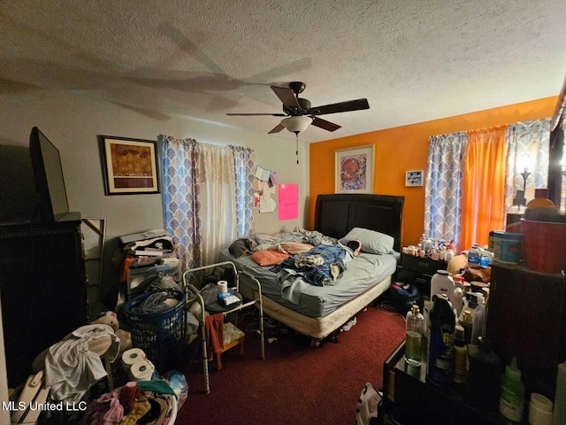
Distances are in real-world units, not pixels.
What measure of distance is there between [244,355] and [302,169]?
338 centimetres

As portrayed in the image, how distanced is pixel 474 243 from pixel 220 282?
9.85 feet

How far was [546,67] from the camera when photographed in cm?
176

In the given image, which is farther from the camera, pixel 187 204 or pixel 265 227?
pixel 265 227

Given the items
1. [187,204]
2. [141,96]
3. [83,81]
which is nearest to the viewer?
[83,81]

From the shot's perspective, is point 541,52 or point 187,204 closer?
point 541,52

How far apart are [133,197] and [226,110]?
59.8 inches

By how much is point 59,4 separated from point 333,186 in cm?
381

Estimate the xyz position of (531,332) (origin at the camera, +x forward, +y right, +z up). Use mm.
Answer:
(750, 828, -399)

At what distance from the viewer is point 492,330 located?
0.86 metres

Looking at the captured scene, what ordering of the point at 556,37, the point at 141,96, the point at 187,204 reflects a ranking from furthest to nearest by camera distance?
the point at 187,204
the point at 141,96
the point at 556,37

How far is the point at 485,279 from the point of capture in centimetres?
171

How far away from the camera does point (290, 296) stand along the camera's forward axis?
208cm

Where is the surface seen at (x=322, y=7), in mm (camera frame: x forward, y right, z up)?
(1177, 205, 1068)

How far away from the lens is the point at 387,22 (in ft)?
4.23

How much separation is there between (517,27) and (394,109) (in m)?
1.36

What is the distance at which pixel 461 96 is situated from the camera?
233cm

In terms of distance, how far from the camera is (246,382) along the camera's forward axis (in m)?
1.79

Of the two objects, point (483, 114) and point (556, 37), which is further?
point (483, 114)

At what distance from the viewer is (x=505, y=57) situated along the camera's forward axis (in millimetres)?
1621

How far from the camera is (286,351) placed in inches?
83.8

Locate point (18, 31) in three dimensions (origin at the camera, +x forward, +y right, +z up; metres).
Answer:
(1.31, -1.54, 1.05)

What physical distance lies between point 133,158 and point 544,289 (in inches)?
131
